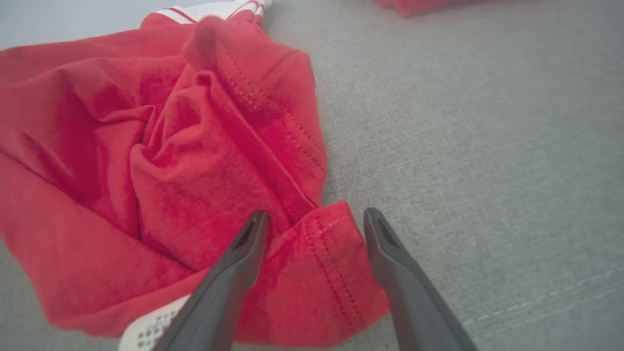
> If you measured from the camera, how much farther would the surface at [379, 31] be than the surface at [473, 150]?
My estimate is 56 millimeters.
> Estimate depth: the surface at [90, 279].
The surface at [90, 279] sits about 87 millimeters away.
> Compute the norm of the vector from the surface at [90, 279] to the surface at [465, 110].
Approximately 182 millimeters.
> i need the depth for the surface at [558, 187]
It's about 99 millimeters away.
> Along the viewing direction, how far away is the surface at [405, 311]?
Estimated at 63 millimeters.
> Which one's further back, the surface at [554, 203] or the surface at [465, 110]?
The surface at [465, 110] is the farther one.
